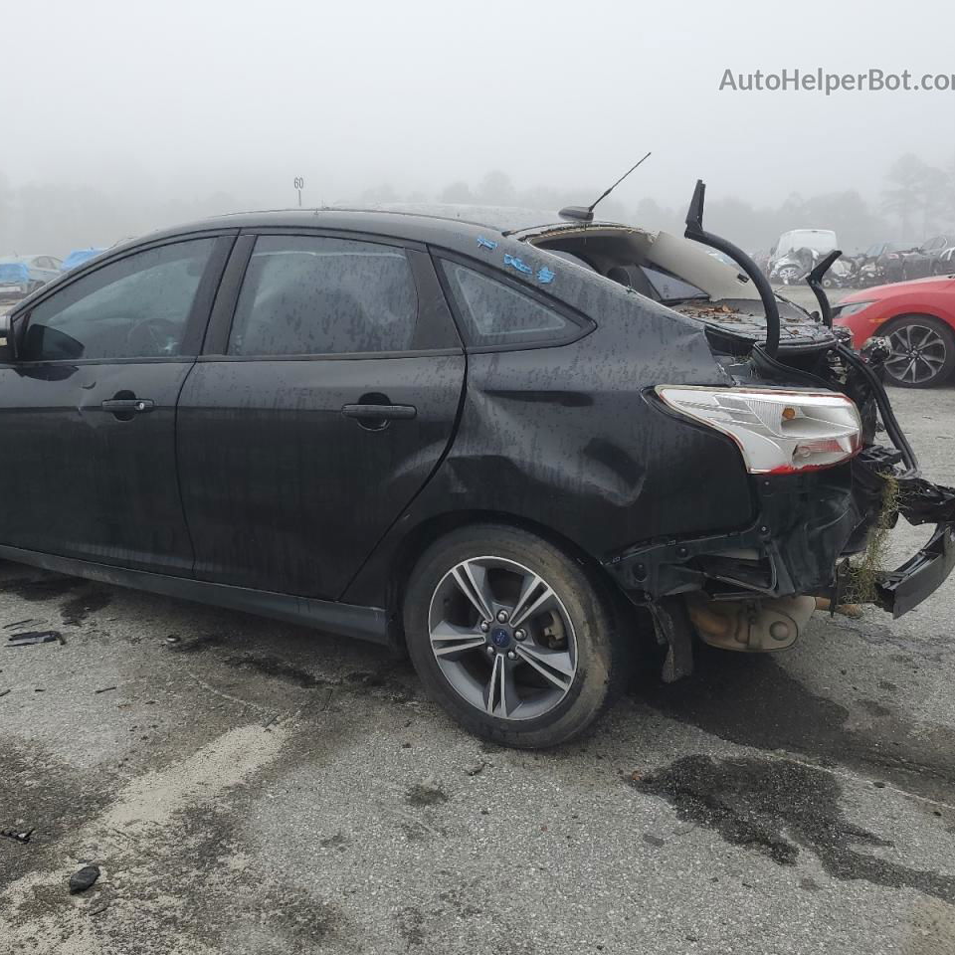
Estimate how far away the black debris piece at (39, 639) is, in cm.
405.9
